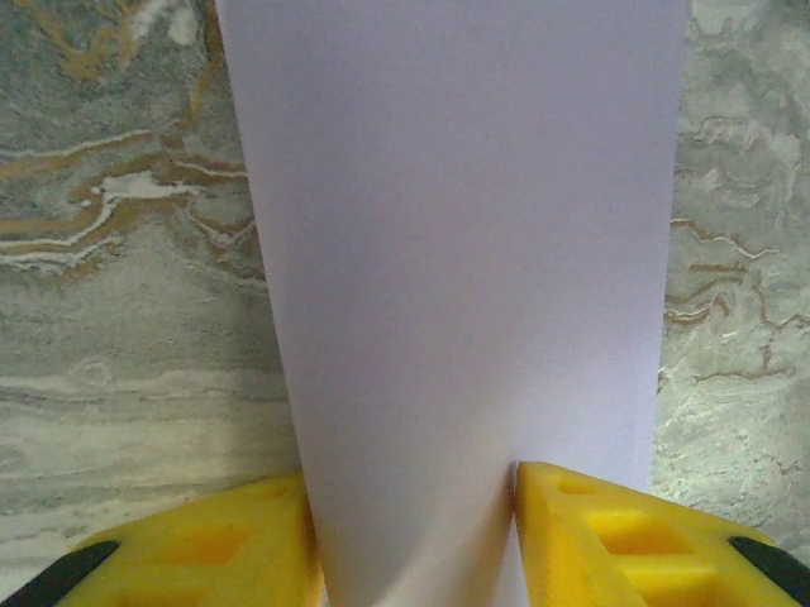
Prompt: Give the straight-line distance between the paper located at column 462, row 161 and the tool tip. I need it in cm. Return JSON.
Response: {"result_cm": 6.0}

